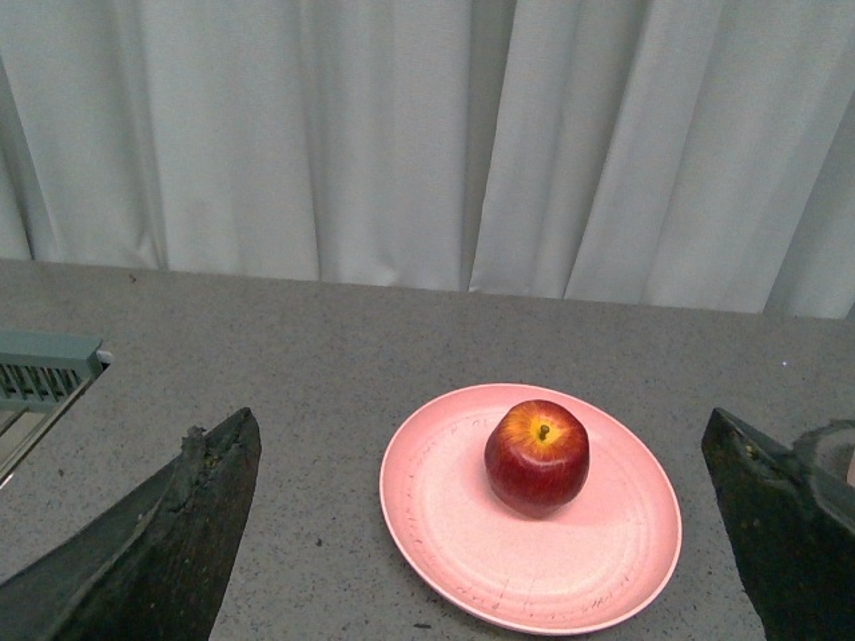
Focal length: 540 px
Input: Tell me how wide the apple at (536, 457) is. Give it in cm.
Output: 7 cm
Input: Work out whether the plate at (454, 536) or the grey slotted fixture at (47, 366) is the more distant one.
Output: the grey slotted fixture
